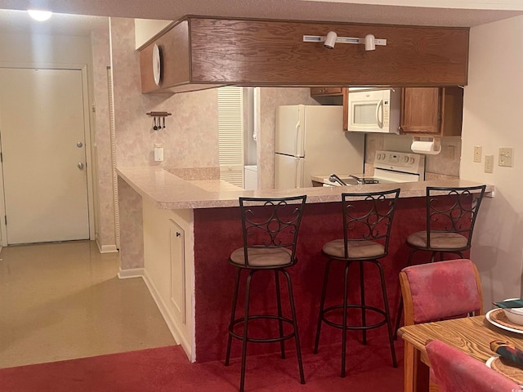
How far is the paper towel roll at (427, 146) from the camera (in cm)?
436.7
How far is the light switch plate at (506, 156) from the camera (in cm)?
351.6
